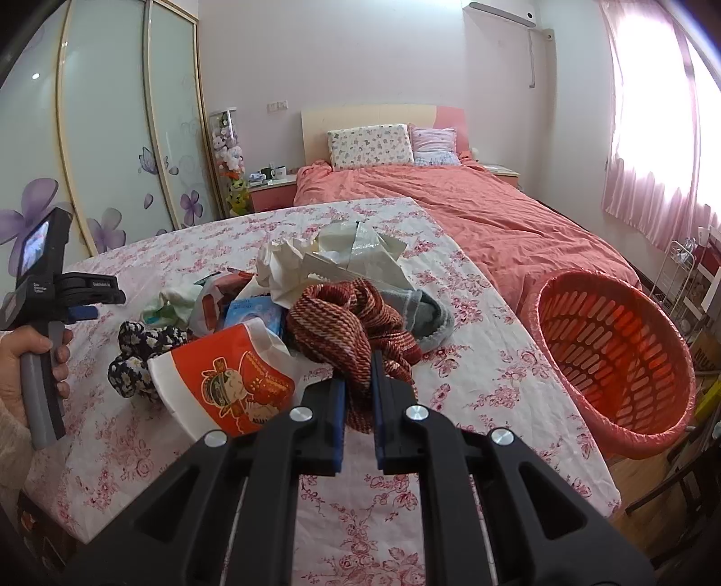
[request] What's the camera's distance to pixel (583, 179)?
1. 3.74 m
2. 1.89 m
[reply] 2. 1.89 m
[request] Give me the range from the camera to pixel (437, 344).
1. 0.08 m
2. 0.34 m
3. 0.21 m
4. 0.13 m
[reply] 3. 0.21 m
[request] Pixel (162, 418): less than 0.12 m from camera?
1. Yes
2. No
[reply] 2. No
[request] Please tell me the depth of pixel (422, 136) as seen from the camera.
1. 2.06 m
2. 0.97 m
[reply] 1. 2.06 m
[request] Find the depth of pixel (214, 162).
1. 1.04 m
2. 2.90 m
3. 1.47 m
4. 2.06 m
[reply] 4. 2.06 m
